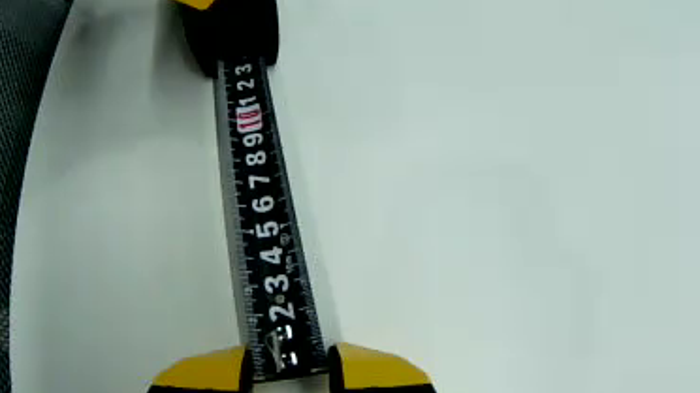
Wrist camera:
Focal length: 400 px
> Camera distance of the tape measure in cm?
About 11.9 centimetres.
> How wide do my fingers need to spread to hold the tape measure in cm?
Somewhere near 2.5 centimetres.
